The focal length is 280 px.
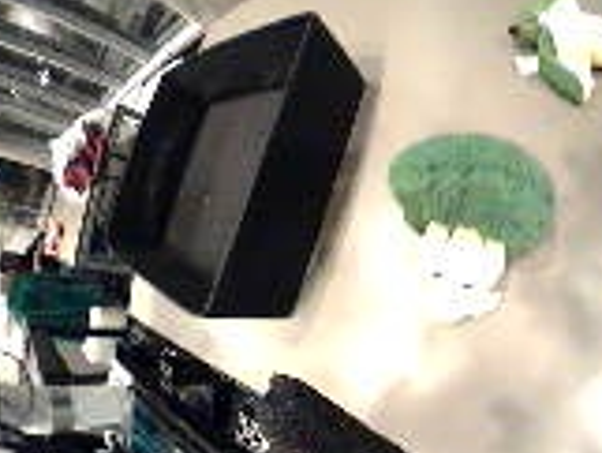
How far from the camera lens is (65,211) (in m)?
1.746

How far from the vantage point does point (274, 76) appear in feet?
1.508

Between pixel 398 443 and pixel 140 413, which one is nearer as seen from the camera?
pixel 398 443

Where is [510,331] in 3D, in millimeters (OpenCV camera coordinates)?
(201, 92, 217)

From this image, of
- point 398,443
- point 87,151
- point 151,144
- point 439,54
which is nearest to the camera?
point 398,443

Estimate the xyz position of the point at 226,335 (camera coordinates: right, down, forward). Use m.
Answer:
(-0.123, 0.175, 0.429)

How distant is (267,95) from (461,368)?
1.738ft

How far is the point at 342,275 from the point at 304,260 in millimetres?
52

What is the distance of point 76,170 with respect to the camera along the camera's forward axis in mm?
1349

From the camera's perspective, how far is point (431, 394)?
9.42 inches

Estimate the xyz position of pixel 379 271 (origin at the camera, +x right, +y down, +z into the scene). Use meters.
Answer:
(0.090, 0.050, 0.314)

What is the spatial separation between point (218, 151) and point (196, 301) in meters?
0.344

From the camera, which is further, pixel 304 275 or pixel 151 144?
pixel 151 144

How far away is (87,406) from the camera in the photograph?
398 millimetres

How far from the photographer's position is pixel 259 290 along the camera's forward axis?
12.06 inches

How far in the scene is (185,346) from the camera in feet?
1.591

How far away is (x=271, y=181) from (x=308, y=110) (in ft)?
0.314

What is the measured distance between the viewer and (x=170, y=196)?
0.595m

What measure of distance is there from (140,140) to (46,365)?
0.770 meters

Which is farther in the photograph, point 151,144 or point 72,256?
point 72,256

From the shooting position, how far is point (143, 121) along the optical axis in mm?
527

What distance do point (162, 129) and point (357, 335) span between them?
55.3 centimetres

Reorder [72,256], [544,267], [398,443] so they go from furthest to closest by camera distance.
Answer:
1. [72,256]
2. [398,443]
3. [544,267]
